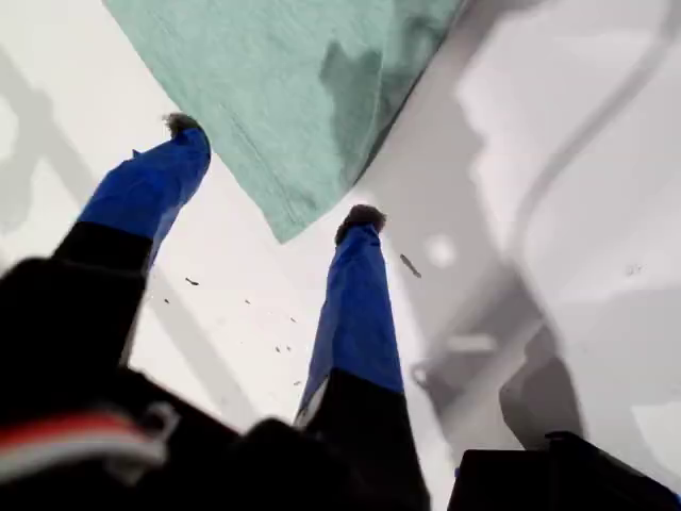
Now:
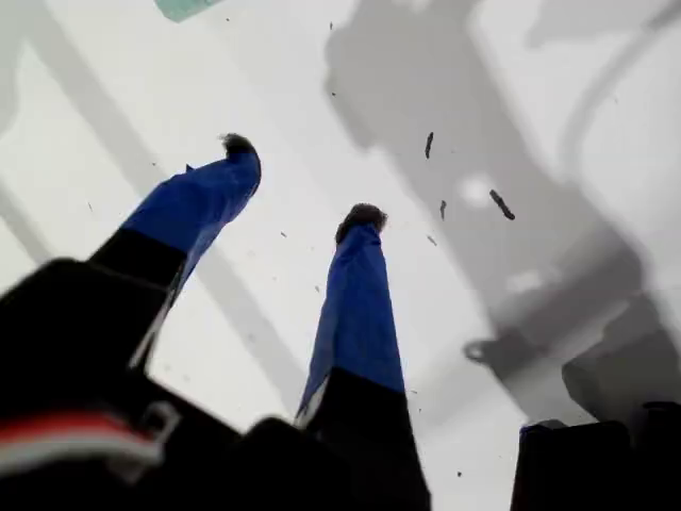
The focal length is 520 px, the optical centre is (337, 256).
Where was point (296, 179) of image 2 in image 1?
[250, 252]
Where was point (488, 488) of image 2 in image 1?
out of view
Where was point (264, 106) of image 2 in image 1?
[224, 196]
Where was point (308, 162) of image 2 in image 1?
[259, 238]
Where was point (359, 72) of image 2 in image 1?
[294, 169]
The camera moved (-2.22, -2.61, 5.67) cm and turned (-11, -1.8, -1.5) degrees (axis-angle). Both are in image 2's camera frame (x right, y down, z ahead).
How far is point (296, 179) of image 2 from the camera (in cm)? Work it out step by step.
Same point in image 1: (250, 252)
Lens distortion: small
Without the rotation = (250, 252) rotated by (11, 1.8, 1.5) degrees = (267, 149)
Shift in y = 149 − 179 = -30 px
Pixels from centre = 149 − 256 = -107 px
Depth = (focal length × move down − pixels from centre × move ahead) / shift = (520 × (-2.61) − (-107) × 5.67) / (-30) = (-1357.2 − (-606.69)) / (-30) = -750.51 / (-30) = 25.0 cm
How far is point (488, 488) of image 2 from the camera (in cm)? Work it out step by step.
Same point in image 1: out of view, so can't triangulate
Depth by eye ≈ 31.4 cm
